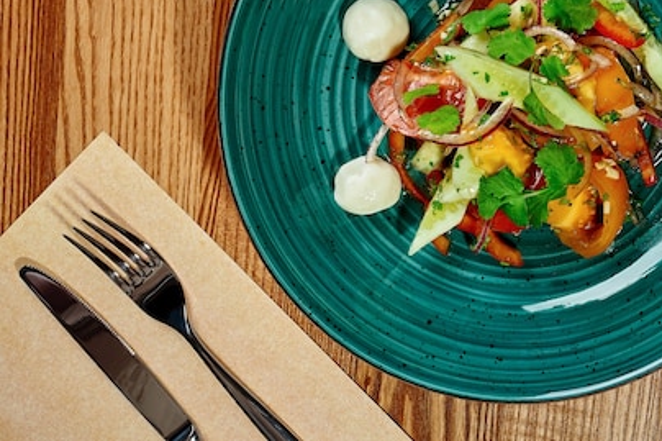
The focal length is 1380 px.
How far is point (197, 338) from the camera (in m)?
0.650
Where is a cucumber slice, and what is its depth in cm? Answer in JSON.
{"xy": [515, 86], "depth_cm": 60.1}
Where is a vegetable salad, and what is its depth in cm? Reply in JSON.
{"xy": [530, 109], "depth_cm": 59.8}
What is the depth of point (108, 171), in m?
0.651
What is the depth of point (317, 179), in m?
0.637
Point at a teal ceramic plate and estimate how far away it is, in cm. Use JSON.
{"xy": [338, 123], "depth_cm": 64.3}
